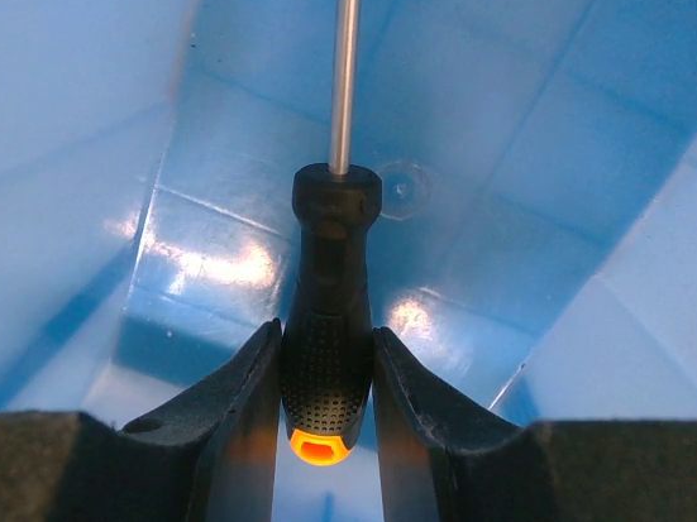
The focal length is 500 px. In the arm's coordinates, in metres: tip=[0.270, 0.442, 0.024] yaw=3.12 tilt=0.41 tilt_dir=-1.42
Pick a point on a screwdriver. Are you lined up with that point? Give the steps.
Screwdriver: at (326, 368)
Spot straight below the gripper: (328, 336)
Offset right in the picture ≈ 0.001 m
Offset up in the picture ≈ 0.004 m
Picture right, in the arm's axes = (cos(yaw), sin(yaw)) = (cos(3.12), sin(3.12)) = (-1.000, 0.022)
Picture up, in the arm's axes = (-sin(yaw), cos(yaw)) = (-0.022, -1.000)
Move = offset right × picture right + offset up × picture up = 0.001 × (-1.000, 0.022) + 0.004 × (-0.022, -1.000) = (-0.001, -0.004) m
Target = tip + move = (0.270, 0.442) + (-0.001, -0.004) = (0.269, 0.438) m
Distance to move = √((-0.001)² + (-0.004)²) = 0.004 m
Lined up (within 0.02 m)? 0.004 < 0.02, so yes
